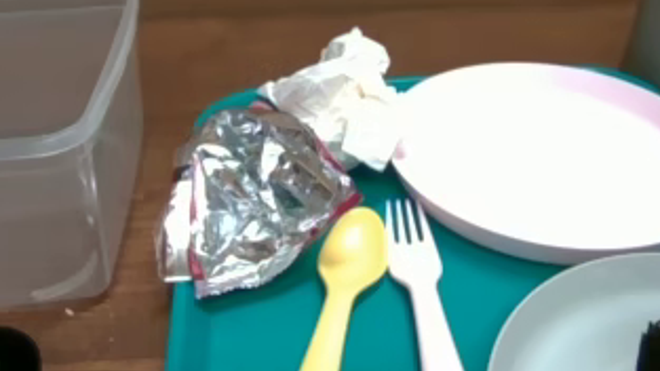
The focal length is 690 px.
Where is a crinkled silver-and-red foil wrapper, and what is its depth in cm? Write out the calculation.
Position in the image: (262, 188)
Opposite edges: (161, 272), (312, 134)
Span in pixels = sqrt((312 - 161)^2 + (272 - 134)^2) = 205 px
True span ≈ 9.5 cm
Depth = focal length * true span / span in pixels = 690 * 9.5 / 205 = 32.0 cm
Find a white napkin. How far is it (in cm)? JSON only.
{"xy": [338, 93], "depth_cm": 37.8}
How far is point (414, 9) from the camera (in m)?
0.617
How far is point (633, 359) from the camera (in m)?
0.279
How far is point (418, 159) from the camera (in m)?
0.382
